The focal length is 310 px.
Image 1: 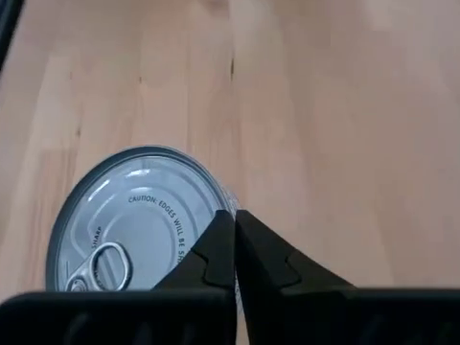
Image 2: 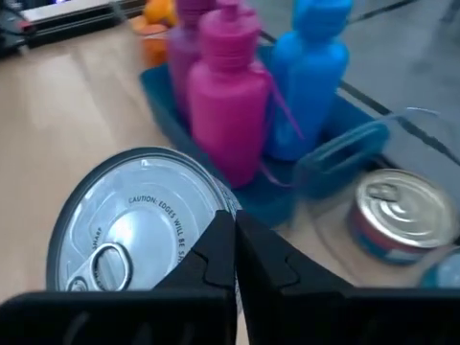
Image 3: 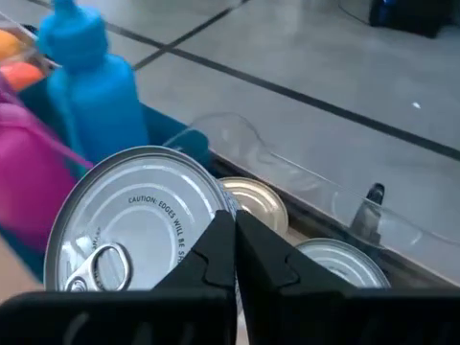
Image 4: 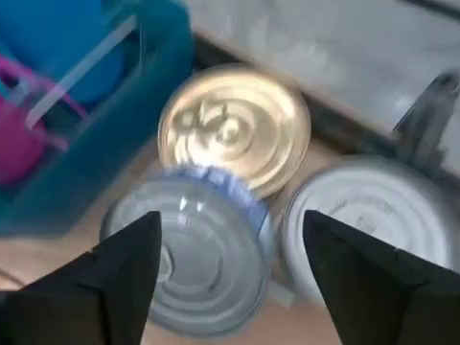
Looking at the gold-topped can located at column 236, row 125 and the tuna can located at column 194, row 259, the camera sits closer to the tuna can.
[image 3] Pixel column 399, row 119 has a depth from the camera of 170.7 cm.
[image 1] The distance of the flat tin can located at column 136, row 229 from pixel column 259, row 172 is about 14.1 cm.
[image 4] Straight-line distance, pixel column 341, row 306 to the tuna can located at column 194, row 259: 5.6 cm.
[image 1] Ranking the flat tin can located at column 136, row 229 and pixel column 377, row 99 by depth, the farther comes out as pixel column 377, row 99.
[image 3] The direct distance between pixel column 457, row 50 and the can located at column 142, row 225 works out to 265.7 cm.
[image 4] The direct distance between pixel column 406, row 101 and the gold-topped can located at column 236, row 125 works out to 13.7 cm.
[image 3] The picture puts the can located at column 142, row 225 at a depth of 12.7 cm.
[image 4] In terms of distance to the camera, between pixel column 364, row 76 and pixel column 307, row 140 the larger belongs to pixel column 364, row 76.
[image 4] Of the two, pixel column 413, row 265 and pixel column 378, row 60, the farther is pixel column 378, row 60.
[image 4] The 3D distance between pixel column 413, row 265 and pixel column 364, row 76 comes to 20.8 cm.
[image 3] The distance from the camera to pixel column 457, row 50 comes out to 214.0 cm.
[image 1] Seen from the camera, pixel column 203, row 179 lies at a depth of 12.7 cm.
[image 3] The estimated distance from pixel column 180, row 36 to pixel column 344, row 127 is 139.6 cm.
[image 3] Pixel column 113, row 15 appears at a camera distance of 255.7 cm.
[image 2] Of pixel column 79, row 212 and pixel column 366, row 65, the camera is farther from pixel column 366, row 65.
